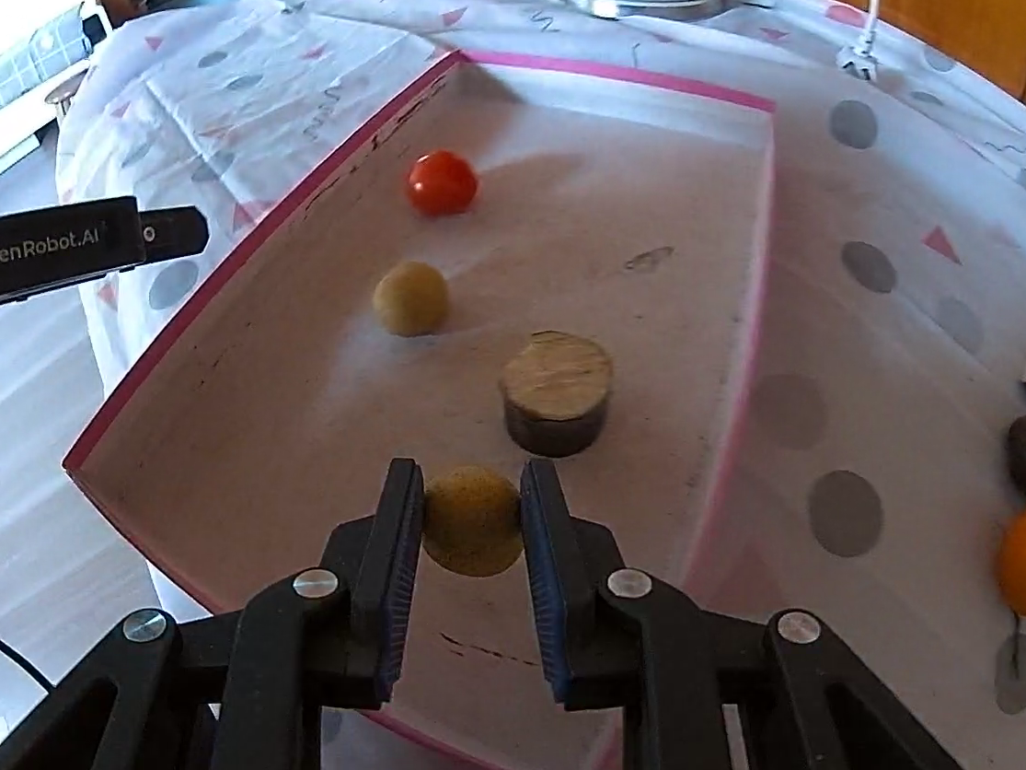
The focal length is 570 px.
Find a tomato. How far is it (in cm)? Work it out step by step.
Location: (438, 181)
Endpoints: (407, 187), (475, 178)
Span in pixels = √((475 - 407)² + (187 - 178)²) = 69 px
Real span ≈ 3.0 cm
Distance = focal length × real span / span in pixels = 570 × 3.0 / 69 = 24.8 cm
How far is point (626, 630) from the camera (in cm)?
6.9
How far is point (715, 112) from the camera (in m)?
0.26
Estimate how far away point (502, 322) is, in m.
0.21
